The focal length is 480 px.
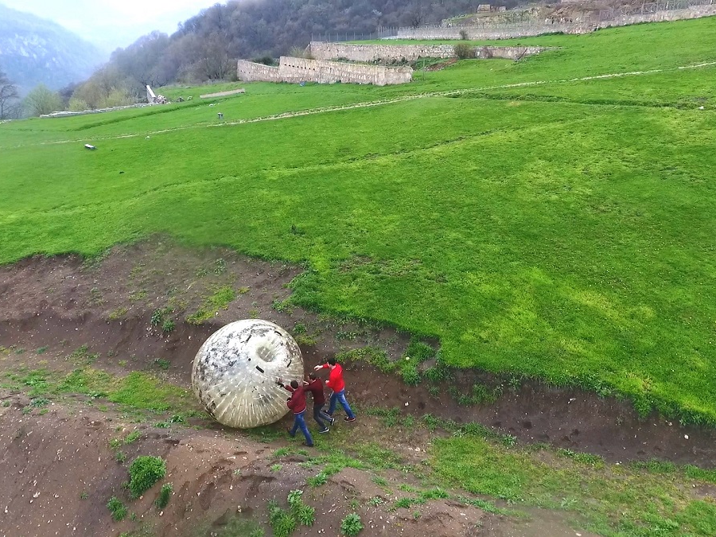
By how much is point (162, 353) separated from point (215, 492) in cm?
687

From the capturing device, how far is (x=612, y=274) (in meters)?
15.1

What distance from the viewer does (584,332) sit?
1314 centimetres

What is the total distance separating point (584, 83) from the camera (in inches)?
1210

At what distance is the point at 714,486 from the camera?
31.7ft

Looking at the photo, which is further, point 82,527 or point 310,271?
point 310,271

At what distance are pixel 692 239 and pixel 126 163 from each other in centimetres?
3067

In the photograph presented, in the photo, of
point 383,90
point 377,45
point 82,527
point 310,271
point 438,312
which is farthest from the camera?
point 377,45

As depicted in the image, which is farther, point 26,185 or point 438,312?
point 26,185

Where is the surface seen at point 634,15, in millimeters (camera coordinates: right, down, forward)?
(25625, -23427, 43483)

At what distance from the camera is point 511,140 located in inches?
981

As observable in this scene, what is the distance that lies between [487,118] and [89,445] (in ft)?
84.0

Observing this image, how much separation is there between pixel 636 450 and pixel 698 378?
8.64 feet

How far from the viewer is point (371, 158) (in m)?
25.6

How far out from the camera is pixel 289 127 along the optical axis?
110ft

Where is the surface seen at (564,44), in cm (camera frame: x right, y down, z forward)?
(1815, -1970, 4149)

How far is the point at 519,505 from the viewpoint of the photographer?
931 centimetres

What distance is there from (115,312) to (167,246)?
3.93 meters

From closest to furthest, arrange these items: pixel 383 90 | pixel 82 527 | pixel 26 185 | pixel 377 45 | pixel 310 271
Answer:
pixel 82 527 → pixel 310 271 → pixel 26 185 → pixel 383 90 → pixel 377 45

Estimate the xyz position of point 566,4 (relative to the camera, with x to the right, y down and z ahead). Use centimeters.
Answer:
(2774, -3503, 6266)

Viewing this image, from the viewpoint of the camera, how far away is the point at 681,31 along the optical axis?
36098 mm

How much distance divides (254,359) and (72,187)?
2307cm
